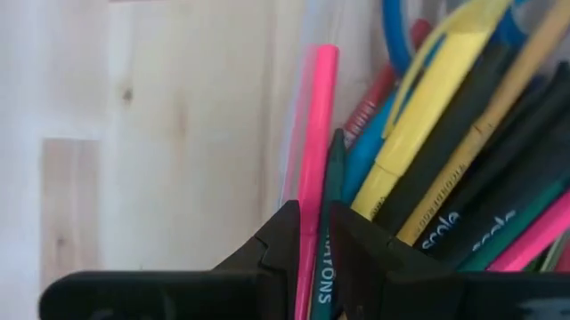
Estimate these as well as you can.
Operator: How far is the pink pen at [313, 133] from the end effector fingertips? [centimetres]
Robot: 3.2cm
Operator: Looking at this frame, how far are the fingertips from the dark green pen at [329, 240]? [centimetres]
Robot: 1.3cm
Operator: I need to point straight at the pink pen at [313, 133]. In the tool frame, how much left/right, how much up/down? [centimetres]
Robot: right by 0.1cm / up by 2.5cm
